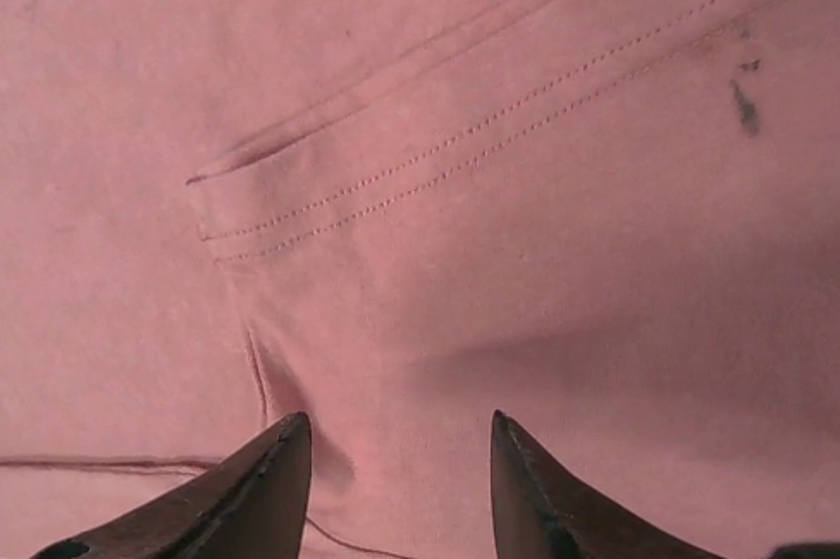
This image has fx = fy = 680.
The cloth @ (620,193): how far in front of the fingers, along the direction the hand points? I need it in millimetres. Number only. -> 46
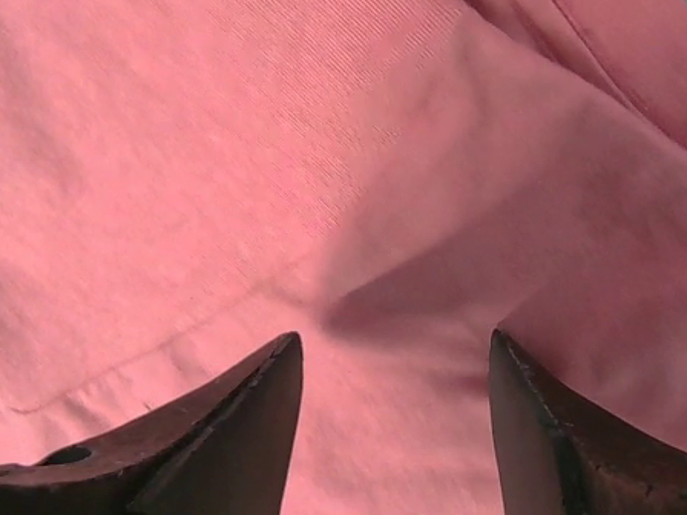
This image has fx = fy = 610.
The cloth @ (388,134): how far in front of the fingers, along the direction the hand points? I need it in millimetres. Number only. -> 30
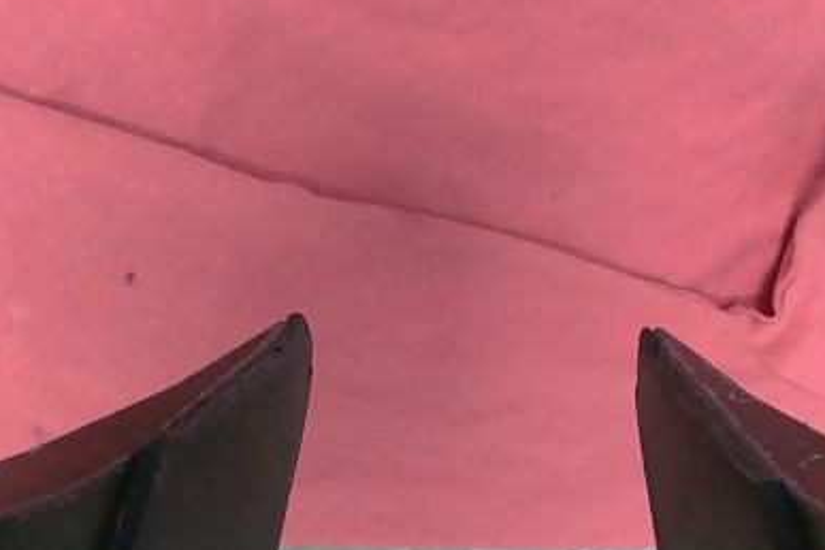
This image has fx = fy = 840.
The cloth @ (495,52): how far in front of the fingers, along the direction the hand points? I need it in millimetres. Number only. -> 133
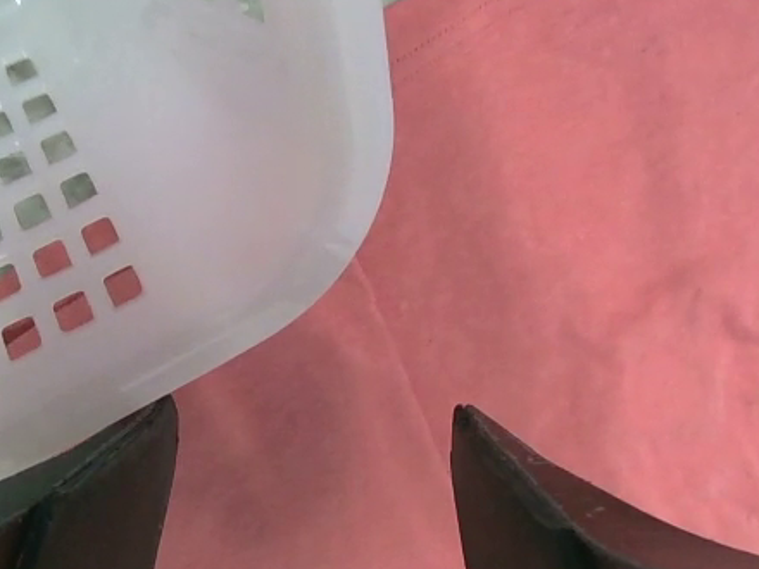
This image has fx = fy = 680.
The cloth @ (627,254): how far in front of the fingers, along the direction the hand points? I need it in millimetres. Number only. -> 105
